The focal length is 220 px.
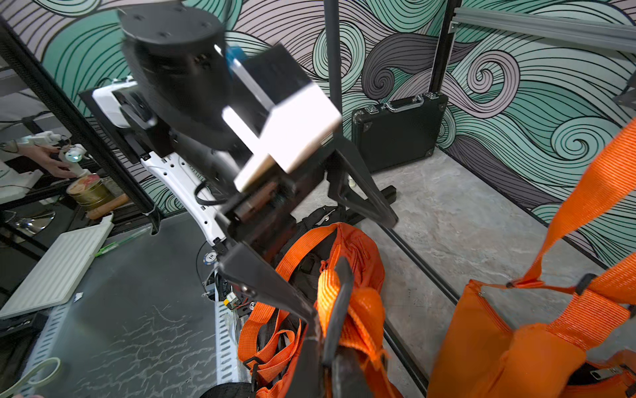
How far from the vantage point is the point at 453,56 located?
742 millimetres

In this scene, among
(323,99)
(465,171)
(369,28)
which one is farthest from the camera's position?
(465,171)

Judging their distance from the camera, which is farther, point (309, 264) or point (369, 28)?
point (369, 28)

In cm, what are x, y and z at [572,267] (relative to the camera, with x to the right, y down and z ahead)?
(57.6, 15.4, 51.4)

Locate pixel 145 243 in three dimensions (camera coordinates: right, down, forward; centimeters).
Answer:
(-51.0, 12.5, 63.7)

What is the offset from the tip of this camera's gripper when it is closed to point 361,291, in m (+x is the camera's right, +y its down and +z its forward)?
(0.016, -0.011, 0.005)

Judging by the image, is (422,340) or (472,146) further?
(472,146)

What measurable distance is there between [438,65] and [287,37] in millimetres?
537

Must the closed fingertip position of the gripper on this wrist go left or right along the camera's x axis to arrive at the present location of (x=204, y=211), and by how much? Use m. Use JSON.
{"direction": "left", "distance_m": 0.231}

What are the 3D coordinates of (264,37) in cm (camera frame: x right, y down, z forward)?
(-14.5, -36.4, 54.6)

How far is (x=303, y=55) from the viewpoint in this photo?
0.603 metres

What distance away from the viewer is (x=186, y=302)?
51.3 centimetres

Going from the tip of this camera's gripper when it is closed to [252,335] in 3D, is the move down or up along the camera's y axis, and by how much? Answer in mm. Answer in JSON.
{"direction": "down", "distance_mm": 202}

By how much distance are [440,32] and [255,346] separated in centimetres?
96.0

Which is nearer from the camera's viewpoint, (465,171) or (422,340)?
(422,340)

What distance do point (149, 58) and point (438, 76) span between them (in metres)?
0.894

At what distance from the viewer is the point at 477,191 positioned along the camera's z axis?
69.7cm

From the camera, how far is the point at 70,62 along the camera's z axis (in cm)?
44.4

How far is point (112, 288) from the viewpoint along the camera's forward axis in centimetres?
55.2

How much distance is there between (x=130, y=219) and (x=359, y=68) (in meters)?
0.853

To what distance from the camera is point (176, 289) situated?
21.08 inches

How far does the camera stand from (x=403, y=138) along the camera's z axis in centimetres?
71.6

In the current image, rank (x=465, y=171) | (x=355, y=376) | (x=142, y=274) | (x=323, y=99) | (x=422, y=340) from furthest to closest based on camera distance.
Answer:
(x=465, y=171) > (x=142, y=274) > (x=422, y=340) > (x=323, y=99) > (x=355, y=376)

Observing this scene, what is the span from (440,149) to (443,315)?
0.621 m

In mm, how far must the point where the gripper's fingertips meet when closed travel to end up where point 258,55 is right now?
115

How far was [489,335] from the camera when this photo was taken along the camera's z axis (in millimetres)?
345

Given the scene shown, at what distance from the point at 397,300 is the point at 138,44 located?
1.801 feet
